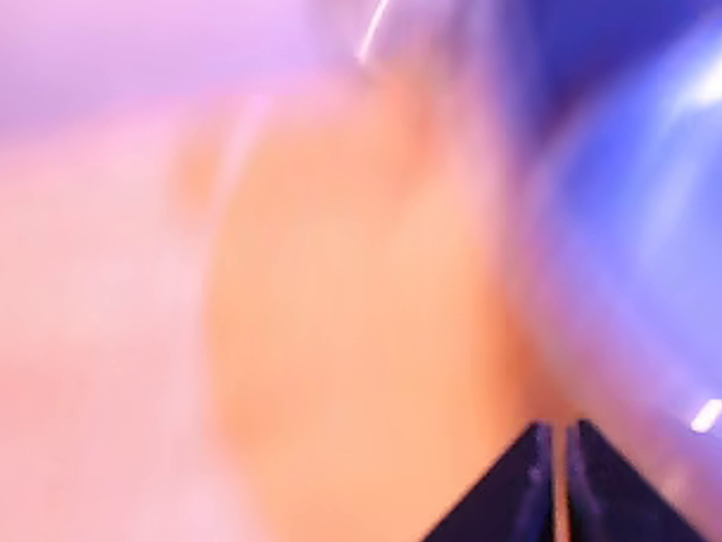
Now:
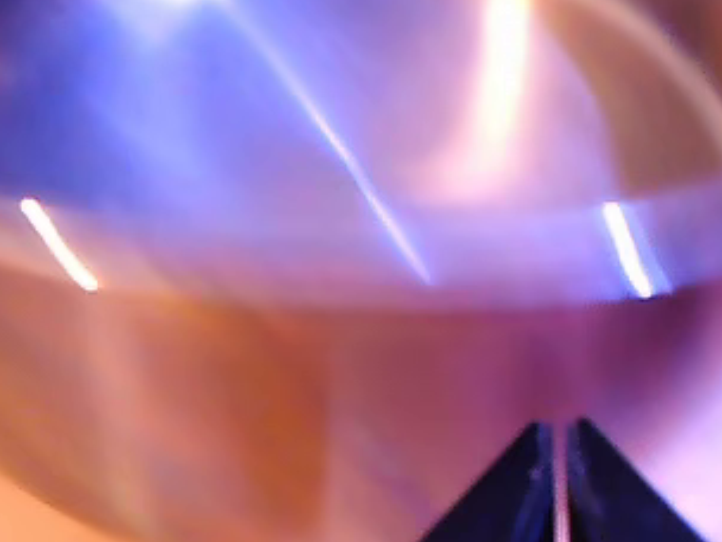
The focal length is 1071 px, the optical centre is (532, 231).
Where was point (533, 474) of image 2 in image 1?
on the gripper
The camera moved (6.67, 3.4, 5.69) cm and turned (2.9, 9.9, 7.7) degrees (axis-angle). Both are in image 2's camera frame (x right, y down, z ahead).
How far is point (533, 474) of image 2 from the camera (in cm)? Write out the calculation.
Match in image 1: it moves with the camera, so can't triangulate
Depth ≈ 11.4 cm
